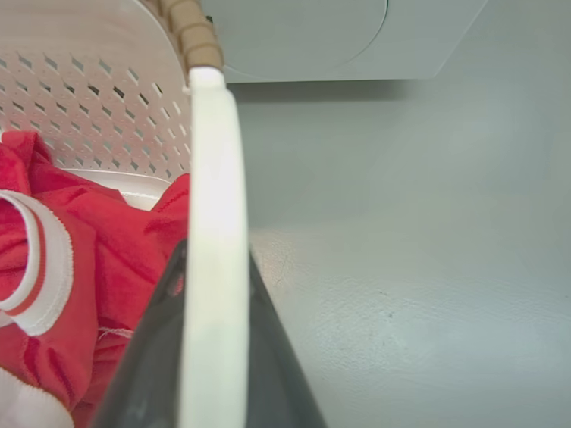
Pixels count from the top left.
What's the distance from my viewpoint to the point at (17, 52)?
Around 146 millimeters.

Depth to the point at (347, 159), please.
247 millimeters from the camera.

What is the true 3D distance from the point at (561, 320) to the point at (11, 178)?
It's about 286 millimeters.

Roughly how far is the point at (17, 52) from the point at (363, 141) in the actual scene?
Close to 194 millimeters.

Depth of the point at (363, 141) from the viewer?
About 250 millimeters.

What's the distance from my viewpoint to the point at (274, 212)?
Roughly 234 millimeters.

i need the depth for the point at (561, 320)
215 millimeters or so.

